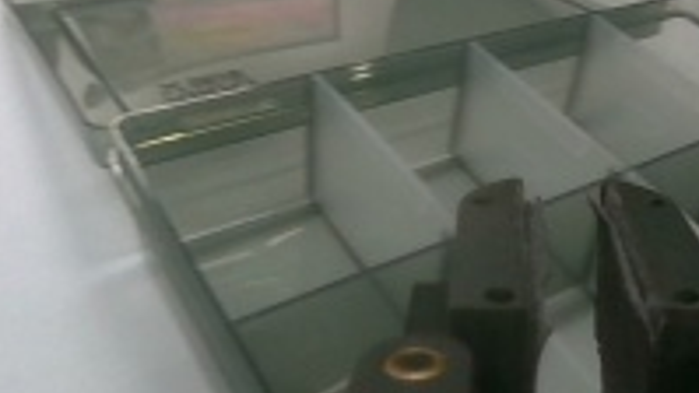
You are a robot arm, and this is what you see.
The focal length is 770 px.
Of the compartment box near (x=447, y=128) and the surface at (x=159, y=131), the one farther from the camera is the compartment box near (x=447, y=128).
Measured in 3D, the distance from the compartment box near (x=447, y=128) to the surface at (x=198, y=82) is 8.5 centimeters.
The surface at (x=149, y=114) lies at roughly 18.3 centimeters from the camera.
